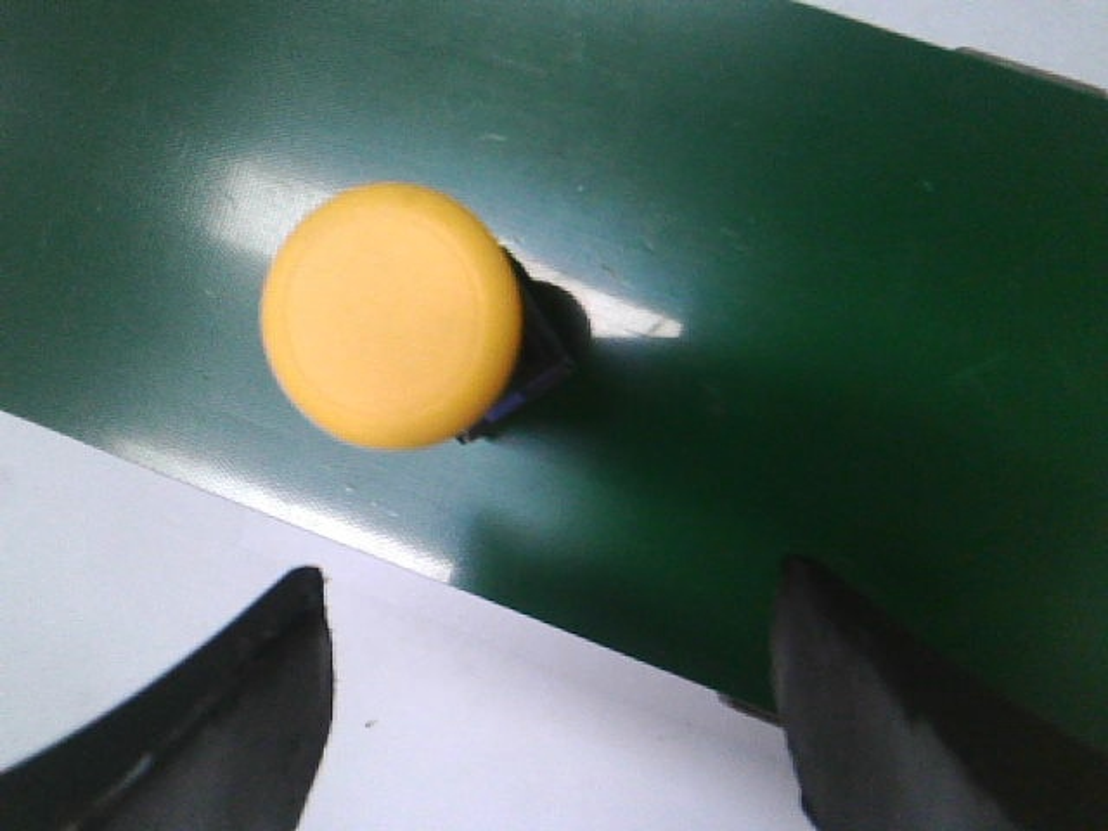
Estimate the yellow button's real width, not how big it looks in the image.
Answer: Probably around 35 millimetres.
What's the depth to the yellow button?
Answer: 111 millimetres.
